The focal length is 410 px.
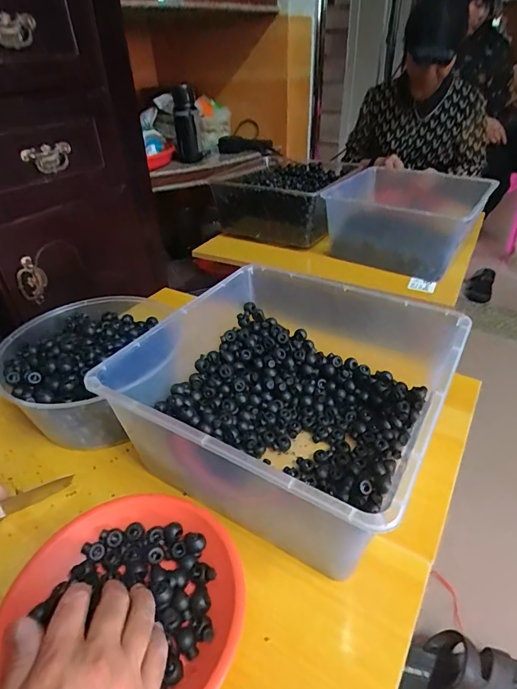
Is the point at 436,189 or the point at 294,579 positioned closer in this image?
the point at 294,579

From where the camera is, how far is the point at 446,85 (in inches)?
45.36

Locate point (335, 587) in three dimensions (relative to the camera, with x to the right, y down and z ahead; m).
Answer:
(0.068, 0.213, 0.356)

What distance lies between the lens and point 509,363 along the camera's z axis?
1.395 meters

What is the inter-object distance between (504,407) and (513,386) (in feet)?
0.252

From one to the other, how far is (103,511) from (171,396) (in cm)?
13.7

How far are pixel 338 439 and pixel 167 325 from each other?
24.1cm

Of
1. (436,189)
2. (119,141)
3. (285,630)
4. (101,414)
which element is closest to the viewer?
(285,630)

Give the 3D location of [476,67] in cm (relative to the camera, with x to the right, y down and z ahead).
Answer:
(78.8, -100.0, 146.7)

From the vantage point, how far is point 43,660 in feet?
0.828

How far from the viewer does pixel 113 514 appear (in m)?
0.402

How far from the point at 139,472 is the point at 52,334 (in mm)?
227

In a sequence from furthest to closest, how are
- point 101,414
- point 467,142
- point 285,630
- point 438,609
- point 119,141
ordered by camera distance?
point 467,142, point 119,141, point 438,609, point 101,414, point 285,630

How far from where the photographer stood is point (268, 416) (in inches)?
19.69

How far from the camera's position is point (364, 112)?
4.243ft

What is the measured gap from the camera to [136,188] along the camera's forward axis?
1.072 meters

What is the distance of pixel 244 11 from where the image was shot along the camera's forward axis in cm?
113.3

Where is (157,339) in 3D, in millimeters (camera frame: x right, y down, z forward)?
(-114, -5, 456)

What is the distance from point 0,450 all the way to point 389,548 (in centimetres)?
45.2

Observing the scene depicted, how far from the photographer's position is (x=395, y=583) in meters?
0.355

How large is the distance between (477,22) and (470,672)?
75.66 inches

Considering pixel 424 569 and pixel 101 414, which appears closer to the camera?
pixel 424 569

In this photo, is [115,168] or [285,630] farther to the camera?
[115,168]
